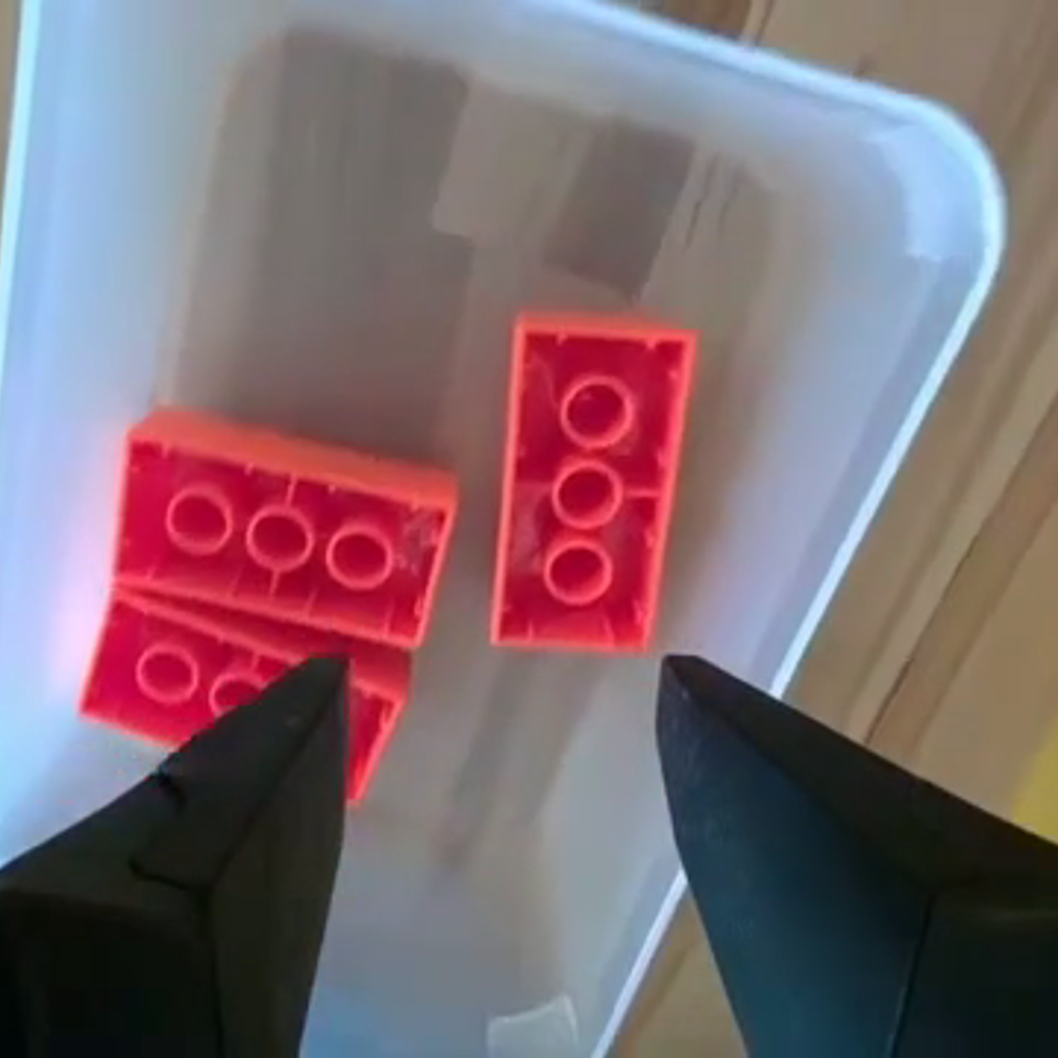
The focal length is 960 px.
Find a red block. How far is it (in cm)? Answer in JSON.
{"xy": [598, 365], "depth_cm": 17.1}
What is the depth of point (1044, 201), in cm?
18.3
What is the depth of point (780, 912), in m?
0.08
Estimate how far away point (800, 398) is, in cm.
19.8
